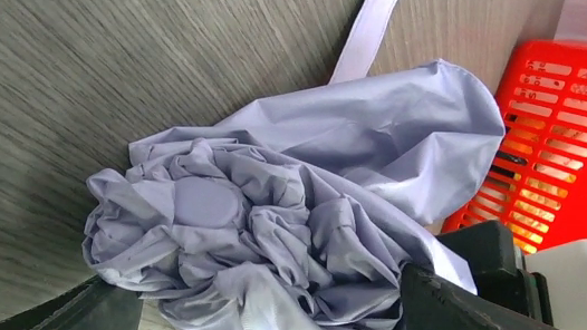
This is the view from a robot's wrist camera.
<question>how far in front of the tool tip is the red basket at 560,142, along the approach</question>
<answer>27.4 centimetres forward.</answer>
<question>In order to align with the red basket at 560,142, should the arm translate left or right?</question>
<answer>Confirmed: right.</answer>
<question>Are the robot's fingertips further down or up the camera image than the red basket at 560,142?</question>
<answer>The robot's fingertips are further down in the camera image.</answer>
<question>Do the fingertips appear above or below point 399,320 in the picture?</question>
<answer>The fingertips appear above point 399,320 in the picture.</answer>
